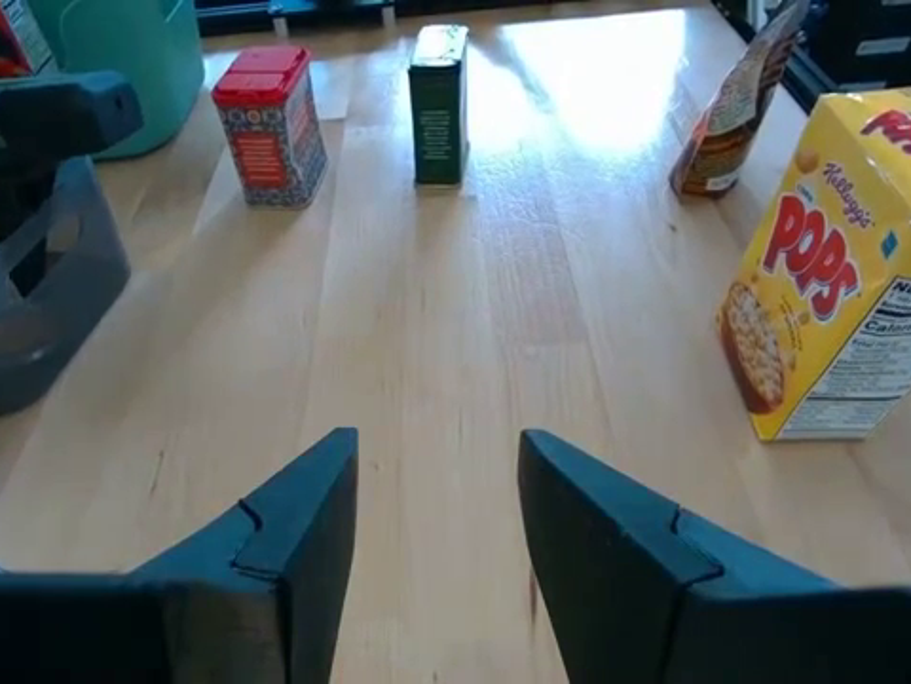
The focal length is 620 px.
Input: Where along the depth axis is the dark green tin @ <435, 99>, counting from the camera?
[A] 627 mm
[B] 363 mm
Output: [B] 363 mm
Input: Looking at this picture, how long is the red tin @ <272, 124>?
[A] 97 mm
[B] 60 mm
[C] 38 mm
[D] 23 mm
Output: [A] 97 mm
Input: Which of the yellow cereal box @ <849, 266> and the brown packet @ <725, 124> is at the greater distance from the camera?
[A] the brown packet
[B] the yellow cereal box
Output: [A] the brown packet
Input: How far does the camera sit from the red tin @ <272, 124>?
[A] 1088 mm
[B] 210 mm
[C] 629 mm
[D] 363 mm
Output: [D] 363 mm
